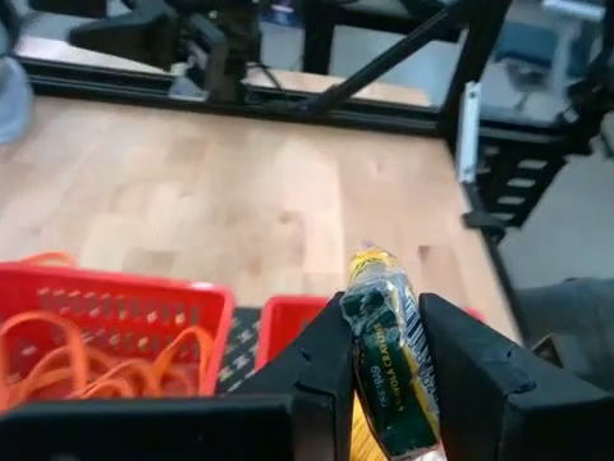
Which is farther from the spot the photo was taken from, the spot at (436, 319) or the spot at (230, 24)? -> spot at (230, 24)
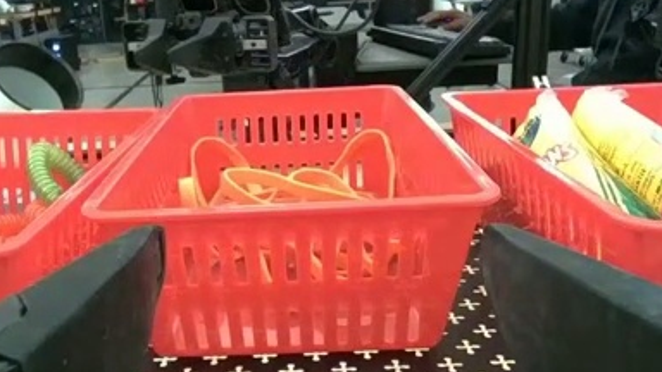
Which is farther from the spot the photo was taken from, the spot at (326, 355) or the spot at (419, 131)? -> spot at (419, 131)
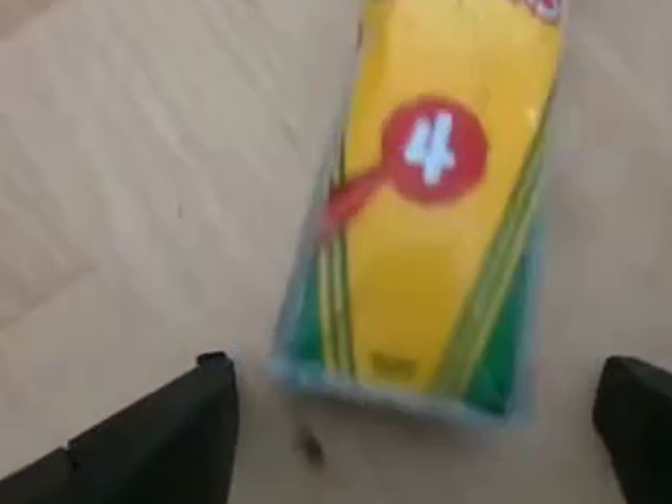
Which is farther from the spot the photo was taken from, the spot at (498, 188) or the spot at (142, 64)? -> spot at (142, 64)
